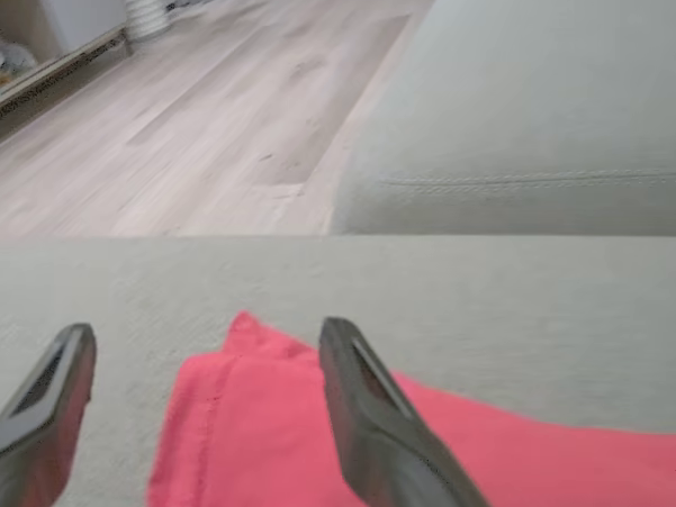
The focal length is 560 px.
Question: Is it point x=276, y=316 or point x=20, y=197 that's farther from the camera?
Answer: point x=20, y=197

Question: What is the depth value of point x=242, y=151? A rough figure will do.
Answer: approx. 5 ft

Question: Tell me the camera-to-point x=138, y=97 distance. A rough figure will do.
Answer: approx. 7 ft

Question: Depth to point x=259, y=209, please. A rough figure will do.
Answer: approx. 4 ft

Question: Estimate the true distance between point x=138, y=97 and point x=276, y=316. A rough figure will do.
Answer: approx. 7 ft

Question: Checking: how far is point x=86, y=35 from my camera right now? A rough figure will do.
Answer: approx. 8 ft

